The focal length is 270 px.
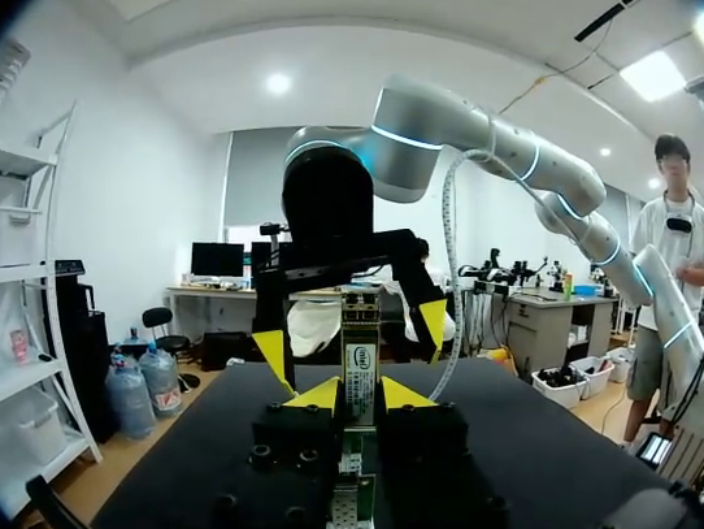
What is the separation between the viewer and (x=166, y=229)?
87.04 inches

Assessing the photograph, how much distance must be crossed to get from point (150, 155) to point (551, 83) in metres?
3.48

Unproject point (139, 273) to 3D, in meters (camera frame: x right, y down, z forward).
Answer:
(-1.790, 0.053, 1.794)

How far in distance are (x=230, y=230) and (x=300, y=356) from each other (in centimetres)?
191.5

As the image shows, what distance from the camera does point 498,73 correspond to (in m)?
1.58

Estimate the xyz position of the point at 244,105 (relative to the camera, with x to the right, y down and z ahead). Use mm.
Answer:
(-1108, -1641, 2324)

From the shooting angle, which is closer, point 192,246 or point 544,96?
point 544,96

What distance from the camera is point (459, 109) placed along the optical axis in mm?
283

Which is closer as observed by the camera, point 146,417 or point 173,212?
point 146,417

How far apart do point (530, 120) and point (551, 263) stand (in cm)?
160.7

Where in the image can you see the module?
(357,363)

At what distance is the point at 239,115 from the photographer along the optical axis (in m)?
2.50

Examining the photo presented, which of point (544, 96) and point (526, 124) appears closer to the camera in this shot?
point (544, 96)

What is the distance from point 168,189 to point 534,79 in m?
3.44

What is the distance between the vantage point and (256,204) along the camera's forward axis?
9.872 feet

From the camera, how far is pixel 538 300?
1677 millimetres

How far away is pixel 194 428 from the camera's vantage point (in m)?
0.32

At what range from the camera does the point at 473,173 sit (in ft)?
9.76
